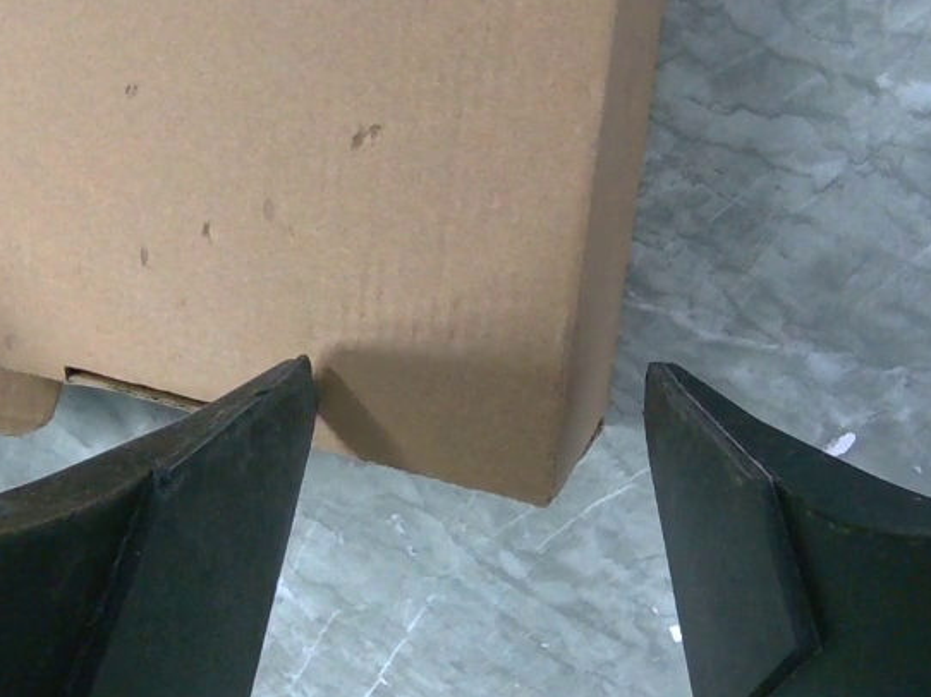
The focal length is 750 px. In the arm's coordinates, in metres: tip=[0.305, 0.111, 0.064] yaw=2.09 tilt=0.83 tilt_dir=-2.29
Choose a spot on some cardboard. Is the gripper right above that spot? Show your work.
Cardboard: pixel (268, 95)
Spot straight below the gripper: (479, 378)
Offset right in the picture ≈ -0.043 m
Offset up in the picture ≈ 0.057 m
Picture right, in the arm's axes = (cos(yaw), sin(yaw)) = (cos(2.09), sin(2.09)) = (-0.496, 0.868)
Picture up, in the arm's axes = (-sin(yaw), cos(yaw)) = (-0.868, -0.496)
Move = offset right * picture right + offset up * picture up = -0.043 * (-0.496, 0.868) + 0.057 * (-0.868, -0.496) = (-0.028, -0.066) m
Target = tip + move = (0.305, 0.111) + (-0.028, -0.066) = (0.277, 0.045) m
Length of the move = sqrt((-0.028)^2 + (-0.066)^2) = 0.072 m
Lined up (within 0.02 m)? 0.072 >= 0.02, so no
